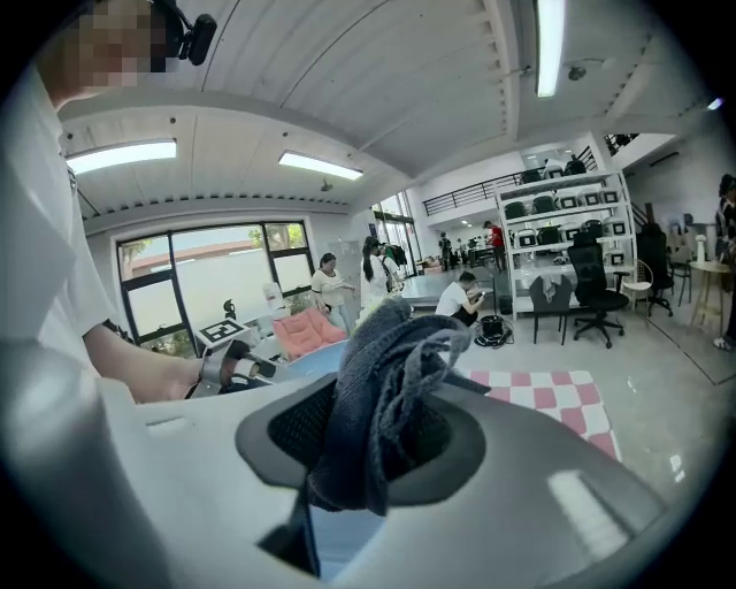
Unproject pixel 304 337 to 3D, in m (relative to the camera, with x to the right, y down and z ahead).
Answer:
(-0.733, 0.591, 2.037)

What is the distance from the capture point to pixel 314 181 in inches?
110.65

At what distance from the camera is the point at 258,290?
3032 mm

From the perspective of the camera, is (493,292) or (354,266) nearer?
(493,292)

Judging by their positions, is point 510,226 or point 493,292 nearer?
point 510,226

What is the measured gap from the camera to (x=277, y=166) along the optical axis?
2066 millimetres

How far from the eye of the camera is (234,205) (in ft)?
7.985

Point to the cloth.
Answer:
[380, 392]

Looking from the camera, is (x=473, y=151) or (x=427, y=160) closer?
(x=473, y=151)

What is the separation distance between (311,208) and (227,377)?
405.9cm

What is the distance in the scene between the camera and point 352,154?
2.293m

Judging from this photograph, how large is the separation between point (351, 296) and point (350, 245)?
44.24 inches

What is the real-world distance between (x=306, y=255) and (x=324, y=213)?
1.144 m

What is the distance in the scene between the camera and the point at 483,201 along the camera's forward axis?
5781 millimetres

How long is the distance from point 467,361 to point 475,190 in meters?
7.174

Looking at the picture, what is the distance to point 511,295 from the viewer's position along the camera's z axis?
7.647 feet

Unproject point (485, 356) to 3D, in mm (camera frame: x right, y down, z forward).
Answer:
(1352, 737, 1628)

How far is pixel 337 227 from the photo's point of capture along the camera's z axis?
4.198m
